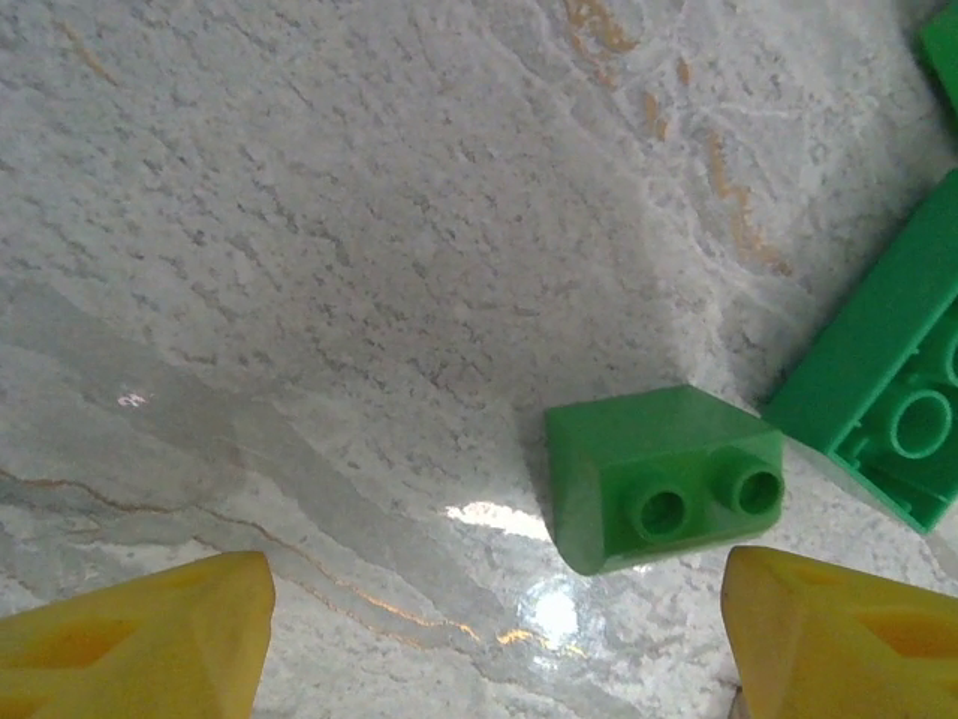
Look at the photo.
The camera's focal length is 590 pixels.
If this photo were flipped top to bottom, would the longer green brick at x=883, y=376 appear to the left or right of the small green brick at x=659, y=480?
(1) right (2) left
1
If you stood in front of the camera facing into its lens, which hand would be on the side of the small green brick at x=659, y=480: left or right?
(1) right (2) left
2
